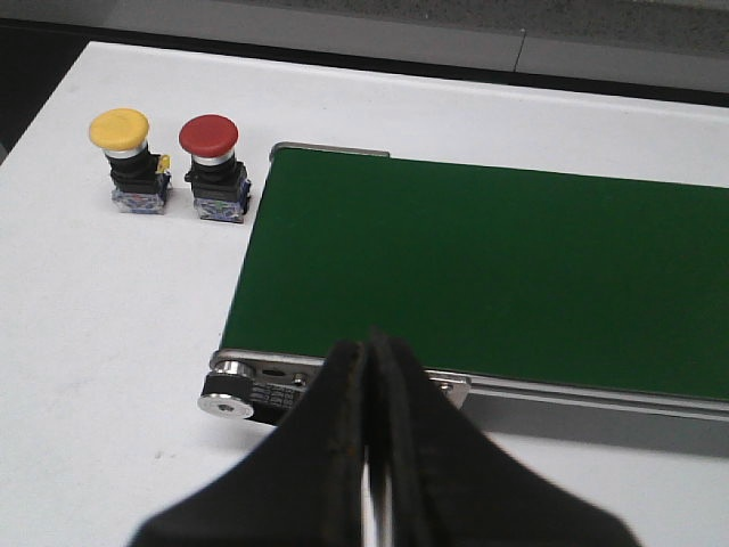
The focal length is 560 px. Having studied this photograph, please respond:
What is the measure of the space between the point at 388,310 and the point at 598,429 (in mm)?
151

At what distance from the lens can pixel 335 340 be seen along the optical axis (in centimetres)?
28.9

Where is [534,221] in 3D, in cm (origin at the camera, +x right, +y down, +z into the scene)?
(10.4, -1.6, 34.4)

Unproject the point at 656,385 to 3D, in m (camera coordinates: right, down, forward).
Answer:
(0.144, 0.068, 0.279)

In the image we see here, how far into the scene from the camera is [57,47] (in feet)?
1.873

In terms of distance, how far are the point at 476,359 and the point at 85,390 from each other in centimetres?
23.2

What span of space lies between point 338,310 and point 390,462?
218mm

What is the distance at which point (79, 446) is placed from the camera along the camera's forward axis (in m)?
0.318

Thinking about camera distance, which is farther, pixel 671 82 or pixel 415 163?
pixel 671 82

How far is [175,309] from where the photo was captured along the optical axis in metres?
0.374

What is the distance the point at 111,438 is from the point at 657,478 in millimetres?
312

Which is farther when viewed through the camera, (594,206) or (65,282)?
(65,282)

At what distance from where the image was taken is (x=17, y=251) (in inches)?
15.66

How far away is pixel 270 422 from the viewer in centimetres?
29.0

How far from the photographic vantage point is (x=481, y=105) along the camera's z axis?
0.518 meters

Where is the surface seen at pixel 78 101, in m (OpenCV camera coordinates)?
(-0.254, -0.129, 0.497)

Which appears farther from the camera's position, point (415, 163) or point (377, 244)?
point (415, 163)

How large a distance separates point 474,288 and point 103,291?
0.815ft

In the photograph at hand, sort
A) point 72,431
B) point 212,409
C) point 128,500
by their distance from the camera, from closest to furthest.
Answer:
point 212,409 < point 128,500 < point 72,431

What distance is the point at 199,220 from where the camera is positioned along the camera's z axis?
0.422m

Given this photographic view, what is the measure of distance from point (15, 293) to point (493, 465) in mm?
401

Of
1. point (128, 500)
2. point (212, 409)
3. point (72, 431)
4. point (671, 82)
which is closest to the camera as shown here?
point (212, 409)

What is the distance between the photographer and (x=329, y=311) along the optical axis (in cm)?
29.9
